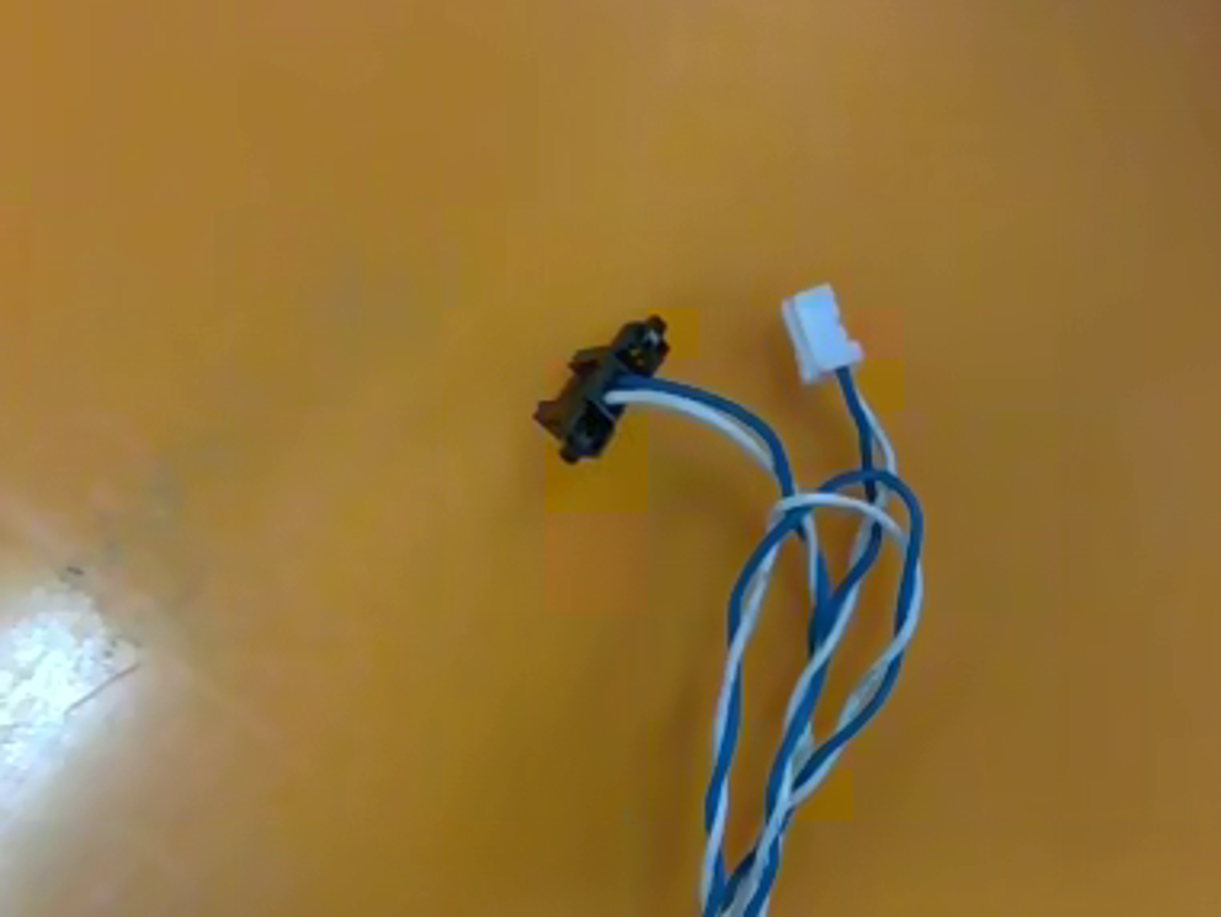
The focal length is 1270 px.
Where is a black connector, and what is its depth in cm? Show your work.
Position in the image: (581, 418)
Endpoints: (559, 443), (647, 317)
Apparent span = sqrt((647 - 559)**2 + (443 - 317)**2) = 154 px
Actual span ~ 1.4 cm
Distance = focal length * actual span / apparent span = 1270 * 1.4 / 154 = 11.5 cm
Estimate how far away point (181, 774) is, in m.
0.134
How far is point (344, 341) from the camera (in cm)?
12.3
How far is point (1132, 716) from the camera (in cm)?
13.4
